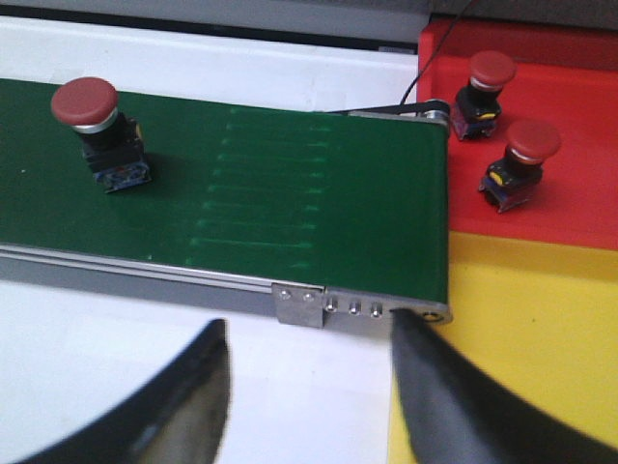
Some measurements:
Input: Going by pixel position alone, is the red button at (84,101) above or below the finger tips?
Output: Above.
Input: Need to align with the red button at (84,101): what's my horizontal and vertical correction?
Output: Left by 13.7 cm, up by 3.7 cm.
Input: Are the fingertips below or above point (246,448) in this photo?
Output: Above.
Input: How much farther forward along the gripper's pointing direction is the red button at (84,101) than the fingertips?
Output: 19.6 cm.
